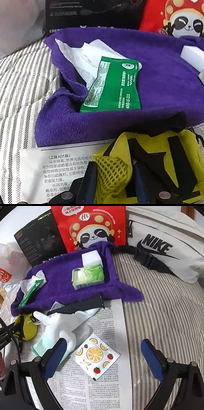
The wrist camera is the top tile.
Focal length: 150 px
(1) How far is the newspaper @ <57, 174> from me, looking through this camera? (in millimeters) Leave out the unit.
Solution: 109
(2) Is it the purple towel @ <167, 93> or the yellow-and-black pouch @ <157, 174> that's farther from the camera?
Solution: purple towel
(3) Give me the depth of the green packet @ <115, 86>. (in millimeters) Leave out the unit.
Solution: 171
